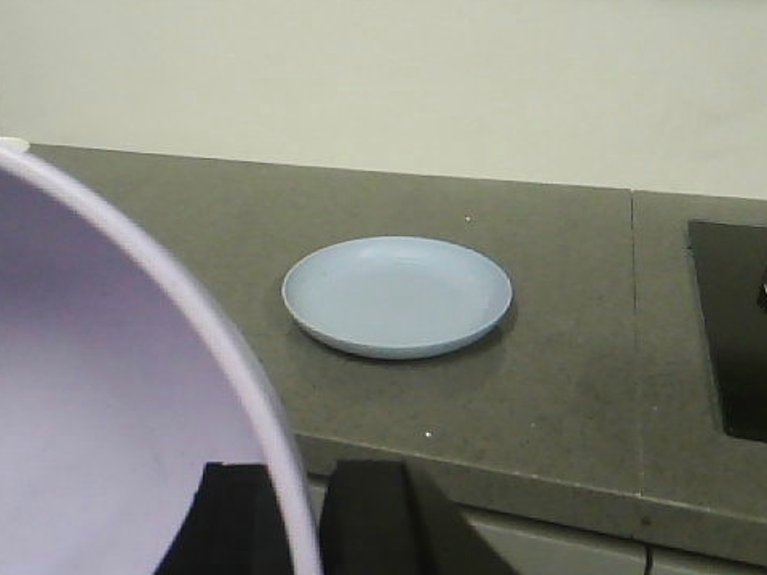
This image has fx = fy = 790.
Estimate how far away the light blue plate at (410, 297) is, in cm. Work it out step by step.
Physical size: about 21.6 cm
Opposite edges: (283, 297), (510, 297)
Size in pixels = 510 - 283 = 227 px
Distance from the camera = focal length * physical size / size in pixels = 790 * 21.6 / 227 = 75.2 cm
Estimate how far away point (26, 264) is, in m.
0.134
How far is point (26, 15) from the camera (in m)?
1.191
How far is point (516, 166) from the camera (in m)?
1.065
